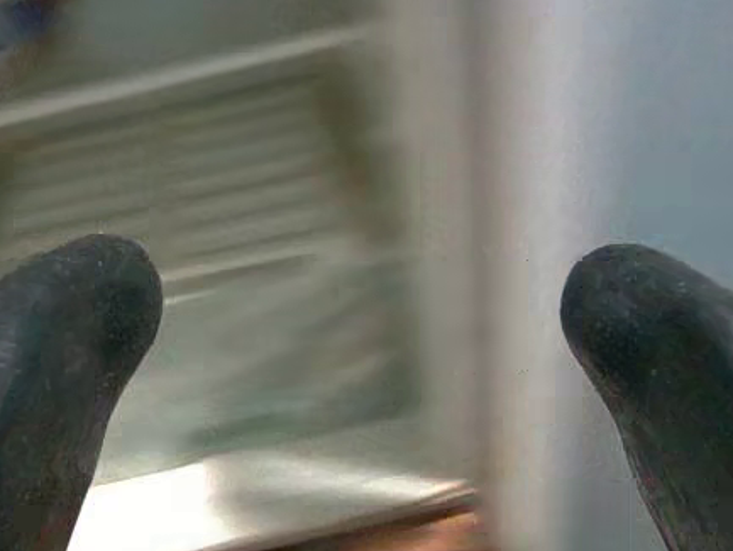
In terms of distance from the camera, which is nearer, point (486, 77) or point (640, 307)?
point (640, 307)

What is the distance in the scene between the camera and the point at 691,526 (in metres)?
0.08

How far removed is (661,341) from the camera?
8.2 cm

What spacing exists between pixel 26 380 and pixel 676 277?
0.07 meters

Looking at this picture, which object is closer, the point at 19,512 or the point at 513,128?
the point at 19,512

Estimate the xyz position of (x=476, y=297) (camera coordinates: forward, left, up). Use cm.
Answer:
(42.8, -6.7, -1.3)

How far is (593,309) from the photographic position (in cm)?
9.3

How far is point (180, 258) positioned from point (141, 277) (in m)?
0.46

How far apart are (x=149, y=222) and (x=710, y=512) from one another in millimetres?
555

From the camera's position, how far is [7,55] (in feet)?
1.43

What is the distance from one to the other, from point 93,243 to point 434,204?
0.36 metres

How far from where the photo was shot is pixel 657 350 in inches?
3.24

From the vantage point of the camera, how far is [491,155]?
1.101 feet

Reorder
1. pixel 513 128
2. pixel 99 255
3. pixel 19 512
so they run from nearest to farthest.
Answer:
pixel 19 512, pixel 99 255, pixel 513 128

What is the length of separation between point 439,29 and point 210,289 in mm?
273

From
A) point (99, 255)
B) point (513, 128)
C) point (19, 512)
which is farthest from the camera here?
point (513, 128)

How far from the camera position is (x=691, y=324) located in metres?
0.08

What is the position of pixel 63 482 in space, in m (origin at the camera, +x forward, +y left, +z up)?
(0.073, 0.033, -0.022)

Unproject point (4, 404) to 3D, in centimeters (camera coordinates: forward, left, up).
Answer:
(6.0, 3.3, -1.2)

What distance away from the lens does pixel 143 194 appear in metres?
0.60

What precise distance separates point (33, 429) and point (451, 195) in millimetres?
359

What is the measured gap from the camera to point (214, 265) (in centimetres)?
52.9
